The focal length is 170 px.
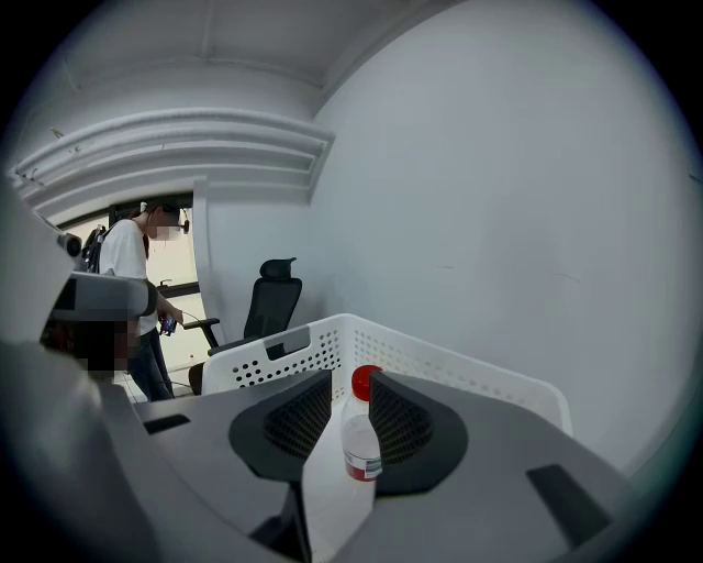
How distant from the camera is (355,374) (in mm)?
153

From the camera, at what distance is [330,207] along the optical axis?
4.075ft

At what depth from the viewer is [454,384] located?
0.595 ft

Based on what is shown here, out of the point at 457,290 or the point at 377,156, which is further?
the point at 377,156

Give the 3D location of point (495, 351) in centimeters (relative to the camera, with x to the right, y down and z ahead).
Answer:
(56.6, 24.5, 49.7)

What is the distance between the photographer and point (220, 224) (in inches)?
44.37

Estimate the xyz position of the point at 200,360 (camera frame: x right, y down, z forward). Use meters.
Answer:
(-1.481, 0.719, 1.251)

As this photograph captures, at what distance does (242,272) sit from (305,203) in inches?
34.61

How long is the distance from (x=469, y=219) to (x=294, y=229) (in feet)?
4.637

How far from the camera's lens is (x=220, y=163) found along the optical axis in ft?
3.282

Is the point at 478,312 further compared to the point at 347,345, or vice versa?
the point at 478,312

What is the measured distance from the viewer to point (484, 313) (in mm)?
529

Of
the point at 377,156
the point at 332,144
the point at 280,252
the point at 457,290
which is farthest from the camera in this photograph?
the point at 280,252

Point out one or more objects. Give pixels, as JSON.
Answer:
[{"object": "red cap", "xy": [367, 382]}]

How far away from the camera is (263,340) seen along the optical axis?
0.236 metres

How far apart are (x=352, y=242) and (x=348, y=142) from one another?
28.69 inches

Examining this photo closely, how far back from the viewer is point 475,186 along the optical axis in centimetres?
47.5

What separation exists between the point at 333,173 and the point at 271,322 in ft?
3.948
